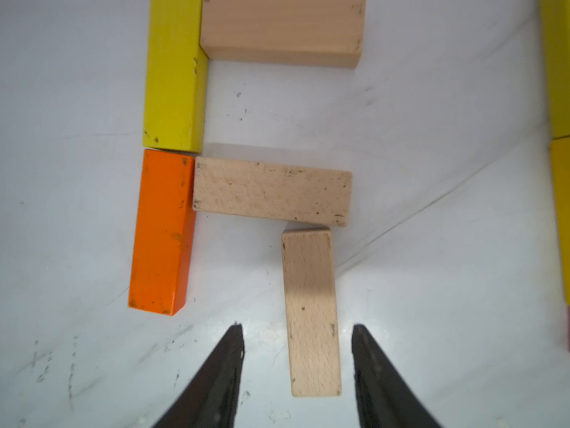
**Question:** Between the spot at pixel (43, 72) and the spot at pixel (181, 46), which is nearer the lens?
**Answer:** spot at pixel (181, 46)

**Question:** Between the spot at pixel (153, 203) and the spot at pixel (128, 335), which is nearer the lens?
**Answer:** spot at pixel (153, 203)

**Question:** In the actual world, the spot at pixel (159, 324) is how far from the spot at pixel (257, 280), in centimetres? Just the number.
**Answer:** 6.8

**Question:** Find the depth of the spot at pixel (470, 328). Report lengths in centimetres. Just the number.
**Answer:** 13.8

**Question:** I'd like the distance from the camera to the spot at pixel (257, 280). Report lengths in centimetres. Just the number.
**Answer:** 14.7

**Question:** Give me the range from the camera to the spot at pixel (159, 324). Report lengths in centimetres. Just the number.
**Answer:** 15.5

